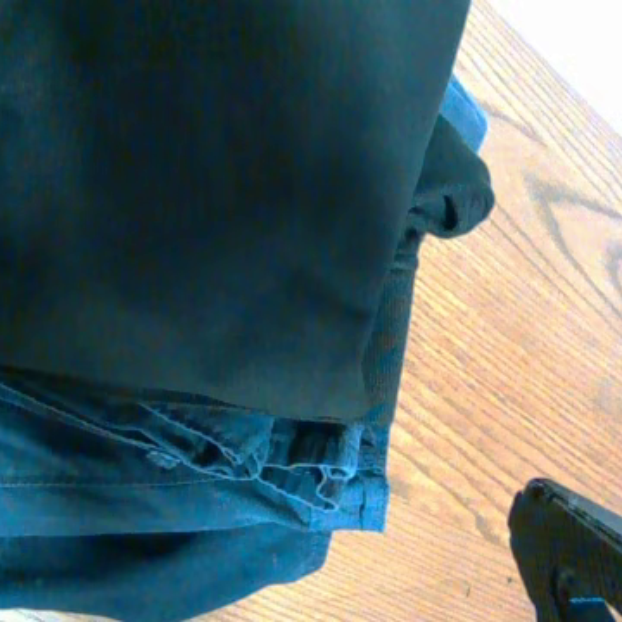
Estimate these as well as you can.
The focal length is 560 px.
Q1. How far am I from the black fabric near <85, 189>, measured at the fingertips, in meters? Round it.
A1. 0.10 m

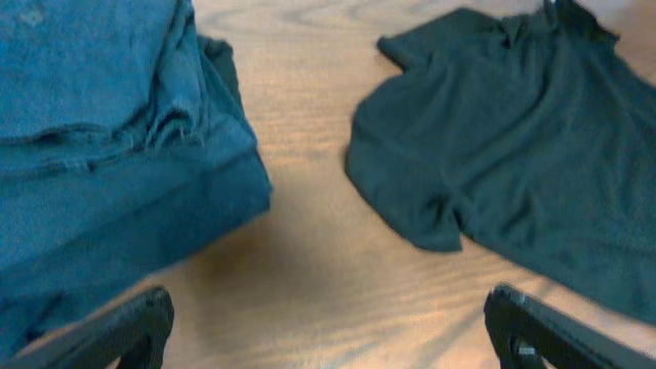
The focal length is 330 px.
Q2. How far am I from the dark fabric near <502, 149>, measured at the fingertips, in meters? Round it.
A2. 0.37 m

